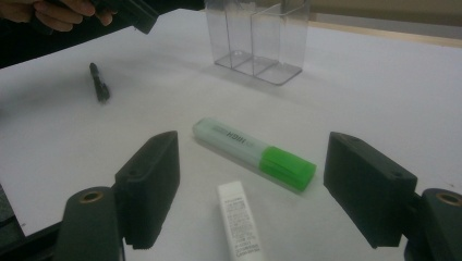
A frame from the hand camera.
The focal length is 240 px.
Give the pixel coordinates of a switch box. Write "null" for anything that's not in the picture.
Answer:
null
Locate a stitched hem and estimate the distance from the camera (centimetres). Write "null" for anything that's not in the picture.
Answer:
null
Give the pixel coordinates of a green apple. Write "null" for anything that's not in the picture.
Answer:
null
